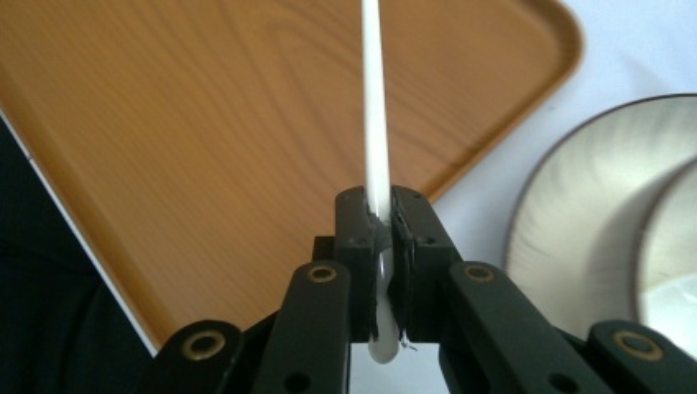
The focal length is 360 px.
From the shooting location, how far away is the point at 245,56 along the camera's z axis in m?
0.20

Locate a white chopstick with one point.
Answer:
(373, 107)

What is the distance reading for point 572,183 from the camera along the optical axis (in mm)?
169

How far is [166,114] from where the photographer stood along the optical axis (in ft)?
0.64

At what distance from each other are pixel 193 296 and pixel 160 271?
0.02m

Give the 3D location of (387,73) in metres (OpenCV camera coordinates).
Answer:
(0.022, -0.068, 0.197)

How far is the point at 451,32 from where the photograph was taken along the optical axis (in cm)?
20.3

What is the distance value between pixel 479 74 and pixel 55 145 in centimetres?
23.5

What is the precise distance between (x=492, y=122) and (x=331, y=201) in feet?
0.31

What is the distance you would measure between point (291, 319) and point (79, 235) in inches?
6.71

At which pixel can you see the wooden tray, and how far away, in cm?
[204,138], 19.0 cm

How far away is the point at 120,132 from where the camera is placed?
19.4 centimetres

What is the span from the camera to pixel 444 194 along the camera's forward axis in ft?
0.59

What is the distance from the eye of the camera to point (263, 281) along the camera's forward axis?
169mm

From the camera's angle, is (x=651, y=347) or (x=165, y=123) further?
(x=165, y=123)

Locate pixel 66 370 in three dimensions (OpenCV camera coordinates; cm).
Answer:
(-20.3, 12.6, 25.6)

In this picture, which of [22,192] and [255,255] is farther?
[22,192]

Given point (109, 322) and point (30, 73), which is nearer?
point (30, 73)

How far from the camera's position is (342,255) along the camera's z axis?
0.254 feet
